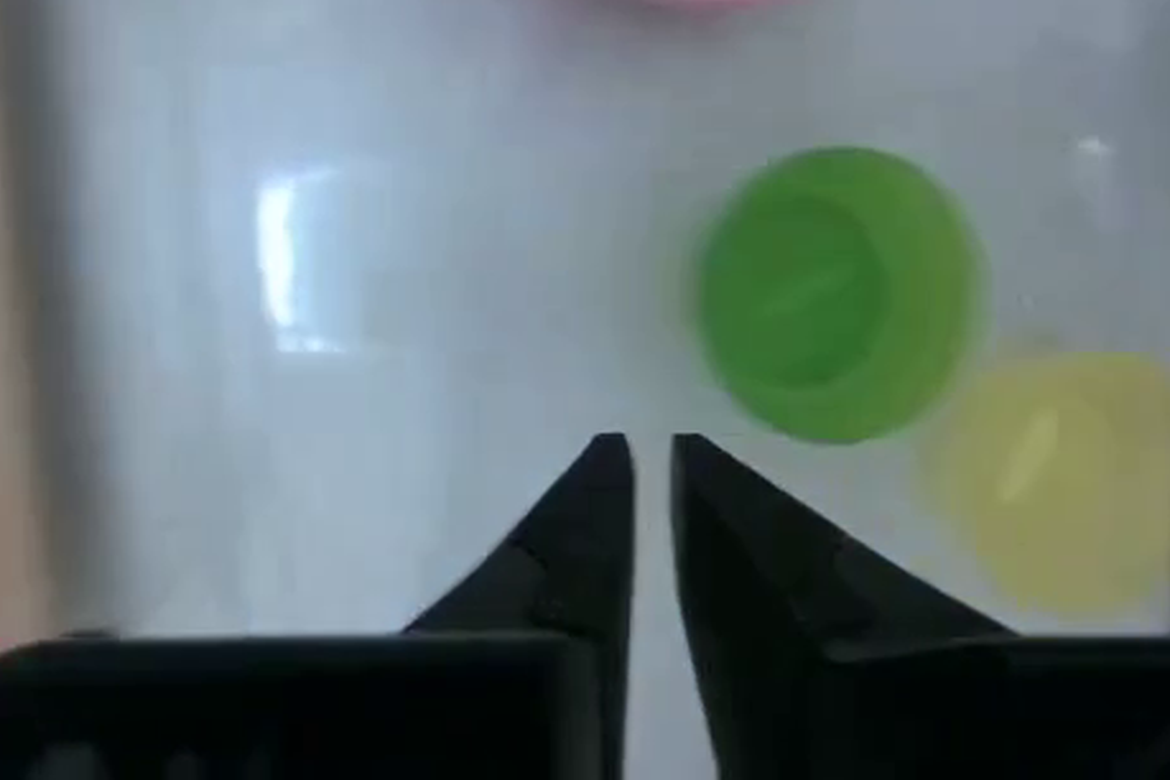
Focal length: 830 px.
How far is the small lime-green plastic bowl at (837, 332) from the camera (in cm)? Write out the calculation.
Actual span: about 13.4 cm
Opposite edges: (734, 397), (941, 190)
Span in the image = sqrt((941 - 734)^2 + (397 - 190)^2) = 293 px
Depth = focal length * actual span / span in the image = 830 * 13.4 / 293 = 38.0 cm
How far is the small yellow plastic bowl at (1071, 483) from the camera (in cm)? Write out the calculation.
Actual span: about 13.2 cm
Opposite edges: (1065, 353), (1065, 615)
Span in the image = 615 - 353 = 262 px
Depth = focal length * actual span / span in the image = 830 * 13.2 / 262 = 41.8 cm
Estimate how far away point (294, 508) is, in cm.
34.7
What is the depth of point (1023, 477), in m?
0.40
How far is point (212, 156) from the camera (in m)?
0.33
